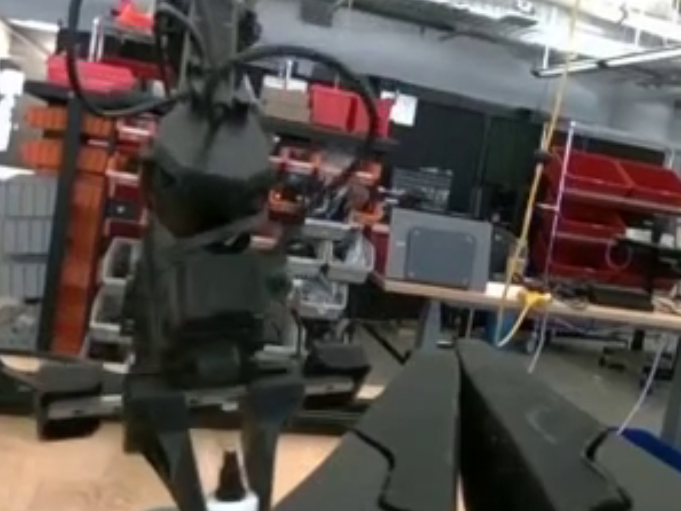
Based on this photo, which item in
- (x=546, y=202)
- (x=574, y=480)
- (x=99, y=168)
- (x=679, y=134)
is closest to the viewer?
(x=574, y=480)

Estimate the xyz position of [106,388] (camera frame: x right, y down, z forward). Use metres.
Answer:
(-0.124, 0.071, 0.404)

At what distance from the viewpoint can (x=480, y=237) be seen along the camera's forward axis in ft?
7.91

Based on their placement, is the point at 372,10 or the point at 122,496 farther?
the point at 372,10

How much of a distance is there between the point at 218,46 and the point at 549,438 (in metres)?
0.37

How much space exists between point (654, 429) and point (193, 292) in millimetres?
3310

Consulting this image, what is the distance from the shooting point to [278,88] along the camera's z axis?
2.27m

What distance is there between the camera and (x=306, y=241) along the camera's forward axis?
2.32 m

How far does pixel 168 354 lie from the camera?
1.322 ft

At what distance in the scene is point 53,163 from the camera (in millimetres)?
2553

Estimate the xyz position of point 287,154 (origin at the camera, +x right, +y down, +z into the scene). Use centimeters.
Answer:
(-15.8, -31.1, 229.6)

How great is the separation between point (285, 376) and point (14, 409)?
393mm

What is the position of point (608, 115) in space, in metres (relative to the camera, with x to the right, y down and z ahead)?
(1.988, -1.034, 5.363)

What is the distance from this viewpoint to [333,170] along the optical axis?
2318 millimetres

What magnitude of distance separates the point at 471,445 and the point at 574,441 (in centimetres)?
2.0

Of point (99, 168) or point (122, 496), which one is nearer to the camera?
point (122, 496)

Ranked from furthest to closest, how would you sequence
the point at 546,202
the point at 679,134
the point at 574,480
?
the point at 679,134 → the point at 546,202 → the point at 574,480

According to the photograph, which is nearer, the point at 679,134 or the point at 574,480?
the point at 574,480

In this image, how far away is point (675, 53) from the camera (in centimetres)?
504.1

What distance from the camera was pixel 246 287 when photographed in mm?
391

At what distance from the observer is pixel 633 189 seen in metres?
4.58

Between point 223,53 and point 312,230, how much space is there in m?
1.90

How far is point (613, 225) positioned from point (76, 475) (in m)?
4.43
